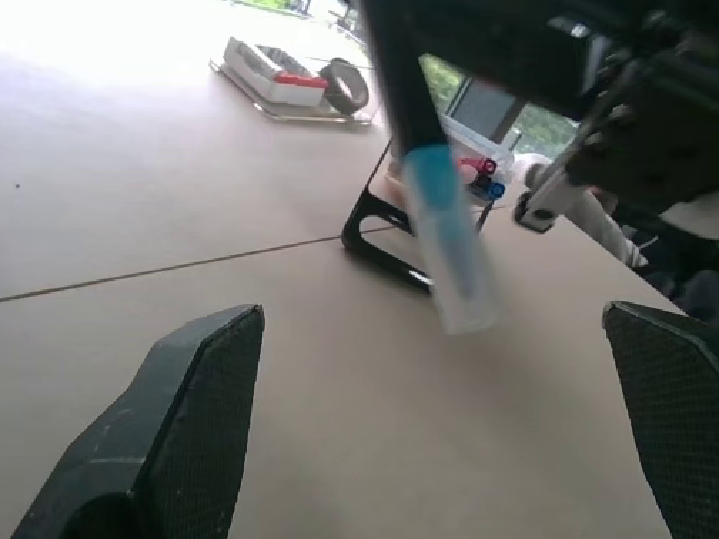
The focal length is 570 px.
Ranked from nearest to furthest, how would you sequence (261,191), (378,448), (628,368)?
(628,368) < (378,448) < (261,191)

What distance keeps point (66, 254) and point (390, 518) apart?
6.95 inches

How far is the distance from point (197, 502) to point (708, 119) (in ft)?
0.358

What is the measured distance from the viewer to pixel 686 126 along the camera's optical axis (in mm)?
106

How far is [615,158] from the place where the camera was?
116 millimetres

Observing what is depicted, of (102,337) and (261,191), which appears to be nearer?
(102,337)

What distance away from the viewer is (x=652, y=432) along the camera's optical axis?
0.267ft

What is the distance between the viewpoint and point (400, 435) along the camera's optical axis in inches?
9.95

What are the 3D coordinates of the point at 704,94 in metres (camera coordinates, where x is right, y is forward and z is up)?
(0.064, 0.102, 0.032)

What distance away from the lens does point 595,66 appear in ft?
0.407

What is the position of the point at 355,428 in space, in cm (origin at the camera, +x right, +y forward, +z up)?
(-0.2, 24.5, -7.0)

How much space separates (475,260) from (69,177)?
0.259m

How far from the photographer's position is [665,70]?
3.99 inches

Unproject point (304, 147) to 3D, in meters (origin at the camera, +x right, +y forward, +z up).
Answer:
(-0.043, 0.451, 0.095)

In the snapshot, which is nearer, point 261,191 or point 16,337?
point 16,337

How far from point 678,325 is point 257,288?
23.4 centimetres

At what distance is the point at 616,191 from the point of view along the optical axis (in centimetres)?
12.5

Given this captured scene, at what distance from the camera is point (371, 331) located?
30.5cm

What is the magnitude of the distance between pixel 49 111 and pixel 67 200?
8.3 centimetres

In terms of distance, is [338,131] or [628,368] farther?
[338,131]

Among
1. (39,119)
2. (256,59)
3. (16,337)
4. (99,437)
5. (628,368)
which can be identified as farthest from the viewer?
(256,59)

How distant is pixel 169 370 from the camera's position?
72mm

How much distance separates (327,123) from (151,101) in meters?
0.164
